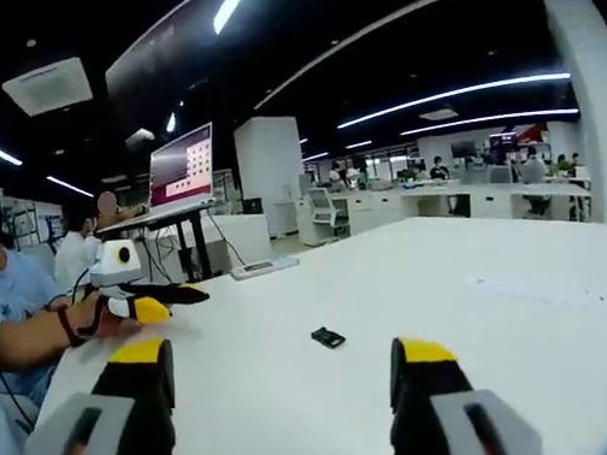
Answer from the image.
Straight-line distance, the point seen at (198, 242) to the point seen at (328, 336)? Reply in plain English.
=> Best guess: 73 cm.
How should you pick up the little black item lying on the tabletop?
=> Gently, with a light pinch
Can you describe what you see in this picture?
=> A small black object lies on a white table in a busy open-plan office, with a person on the left holding a yellow-tipped gripper and a laptop raised up behind.
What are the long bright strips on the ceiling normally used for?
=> Lighting the room
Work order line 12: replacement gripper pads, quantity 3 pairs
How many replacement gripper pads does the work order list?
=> 3 pairs
